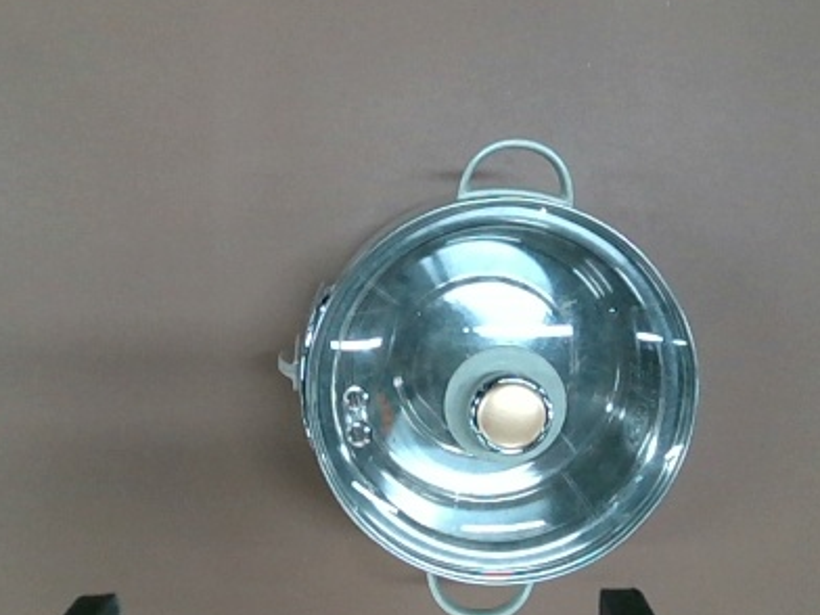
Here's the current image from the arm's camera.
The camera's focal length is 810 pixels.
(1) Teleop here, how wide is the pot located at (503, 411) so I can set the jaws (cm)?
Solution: Approx. 24.3 centimeters
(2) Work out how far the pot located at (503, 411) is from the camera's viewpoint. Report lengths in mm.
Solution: Approx. 448 millimeters
